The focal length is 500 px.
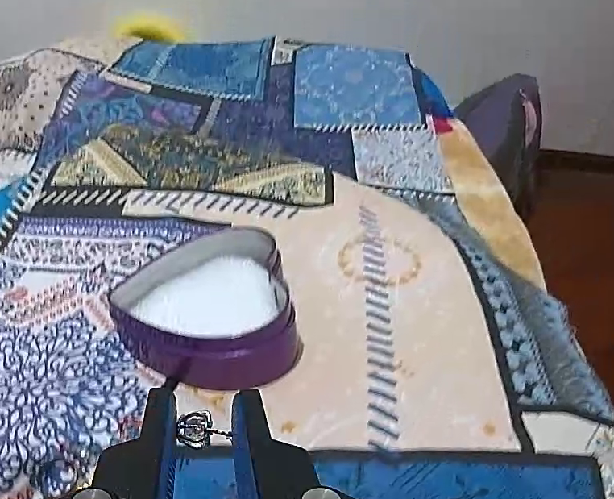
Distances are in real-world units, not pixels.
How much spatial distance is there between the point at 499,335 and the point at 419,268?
7.0 cm

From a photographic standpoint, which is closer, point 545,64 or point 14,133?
point 14,133

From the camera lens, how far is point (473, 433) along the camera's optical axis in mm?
201

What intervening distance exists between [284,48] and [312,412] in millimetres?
758

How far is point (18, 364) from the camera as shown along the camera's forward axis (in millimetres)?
243

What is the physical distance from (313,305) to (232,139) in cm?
43.3

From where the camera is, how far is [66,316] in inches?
11.29

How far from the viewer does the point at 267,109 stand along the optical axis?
0.738 metres

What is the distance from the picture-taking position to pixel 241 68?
81.8 centimetres

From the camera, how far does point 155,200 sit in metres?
0.372

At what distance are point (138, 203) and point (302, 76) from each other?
486 millimetres

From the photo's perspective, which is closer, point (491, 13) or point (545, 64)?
point (491, 13)

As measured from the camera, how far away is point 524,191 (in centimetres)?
139.8

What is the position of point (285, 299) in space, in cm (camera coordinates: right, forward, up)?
(-1.0, 23.8, -2.4)

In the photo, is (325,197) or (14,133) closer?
(325,197)

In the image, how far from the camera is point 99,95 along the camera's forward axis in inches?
24.39

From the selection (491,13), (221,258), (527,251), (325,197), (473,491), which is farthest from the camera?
(491,13)

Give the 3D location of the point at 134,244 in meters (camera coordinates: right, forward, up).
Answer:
(-0.121, 0.335, 0.004)

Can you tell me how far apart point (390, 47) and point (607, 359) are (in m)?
1.081

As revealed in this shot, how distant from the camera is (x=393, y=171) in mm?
632

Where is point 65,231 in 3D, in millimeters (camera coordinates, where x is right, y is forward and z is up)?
(-182, 347, 15)

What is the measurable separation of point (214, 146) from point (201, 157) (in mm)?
28

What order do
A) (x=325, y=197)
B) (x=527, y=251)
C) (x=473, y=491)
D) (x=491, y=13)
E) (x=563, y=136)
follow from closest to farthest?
(x=473, y=491)
(x=325, y=197)
(x=527, y=251)
(x=491, y=13)
(x=563, y=136)
